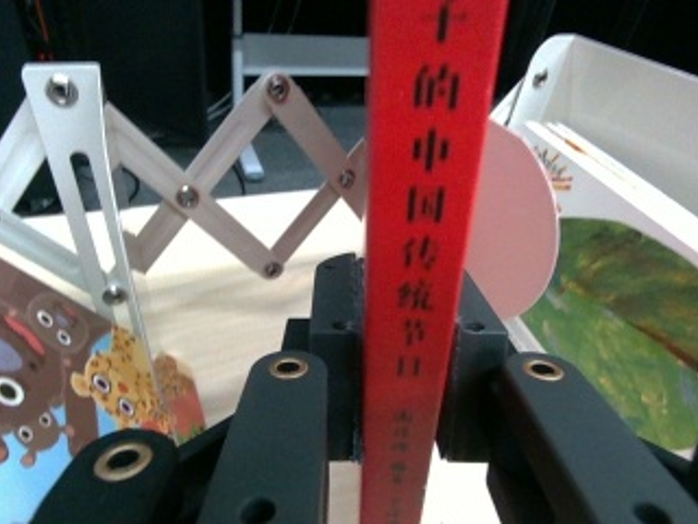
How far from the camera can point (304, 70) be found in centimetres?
206.6

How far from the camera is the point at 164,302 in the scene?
295 mm

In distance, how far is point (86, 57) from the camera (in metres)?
1.56

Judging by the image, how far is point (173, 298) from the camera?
29.9 centimetres

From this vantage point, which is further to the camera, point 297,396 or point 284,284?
point 284,284

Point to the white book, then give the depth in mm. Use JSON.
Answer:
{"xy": [646, 295], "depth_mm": 197}

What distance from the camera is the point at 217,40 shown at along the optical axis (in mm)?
2196

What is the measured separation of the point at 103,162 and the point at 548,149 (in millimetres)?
202

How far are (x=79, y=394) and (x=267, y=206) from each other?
247mm

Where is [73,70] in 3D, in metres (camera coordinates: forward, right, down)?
(0.156, -0.092, -0.064)

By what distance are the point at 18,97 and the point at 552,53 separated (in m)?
1.36

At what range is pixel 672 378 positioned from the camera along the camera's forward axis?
19.1 cm

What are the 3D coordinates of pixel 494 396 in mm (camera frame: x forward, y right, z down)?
(76, 23, 22)

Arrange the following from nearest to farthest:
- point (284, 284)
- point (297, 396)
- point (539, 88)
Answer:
point (297, 396)
point (539, 88)
point (284, 284)

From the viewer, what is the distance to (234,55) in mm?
1905

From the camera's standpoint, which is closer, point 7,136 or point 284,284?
point 7,136

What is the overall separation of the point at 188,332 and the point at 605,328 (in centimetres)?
22.2

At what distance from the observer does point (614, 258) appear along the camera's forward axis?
0.21m
